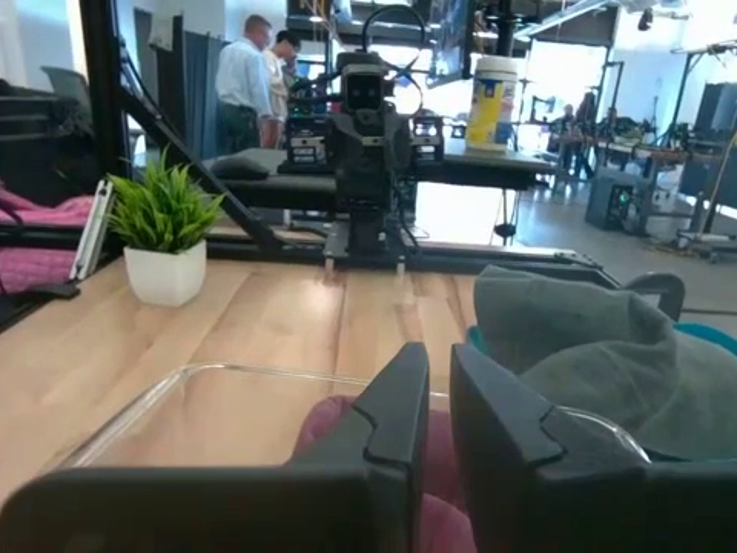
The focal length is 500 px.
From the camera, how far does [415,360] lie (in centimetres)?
9.3

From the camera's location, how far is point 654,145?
4.27 meters

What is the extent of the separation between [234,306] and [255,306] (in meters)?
0.03

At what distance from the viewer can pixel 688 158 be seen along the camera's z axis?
4.03 metres

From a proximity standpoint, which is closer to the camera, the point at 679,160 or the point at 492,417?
the point at 492,417

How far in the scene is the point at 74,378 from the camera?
44.0 centimetres

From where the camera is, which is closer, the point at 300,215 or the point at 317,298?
the point at 317,298

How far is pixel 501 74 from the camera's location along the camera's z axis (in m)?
1.10

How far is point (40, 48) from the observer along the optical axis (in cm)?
369.3

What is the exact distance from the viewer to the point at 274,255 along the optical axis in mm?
761

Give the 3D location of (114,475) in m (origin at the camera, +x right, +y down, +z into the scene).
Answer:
(-0.018, 0.014, 0.035)

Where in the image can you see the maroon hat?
(324, 426)

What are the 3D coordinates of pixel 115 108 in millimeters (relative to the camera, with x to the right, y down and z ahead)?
(-329, -220, 667)

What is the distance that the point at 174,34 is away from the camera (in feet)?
11.95

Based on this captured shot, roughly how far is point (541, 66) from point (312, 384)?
15.858ft

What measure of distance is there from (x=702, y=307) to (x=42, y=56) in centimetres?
479.3

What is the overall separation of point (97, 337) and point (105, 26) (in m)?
0.40

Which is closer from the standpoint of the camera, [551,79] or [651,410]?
[651,410]
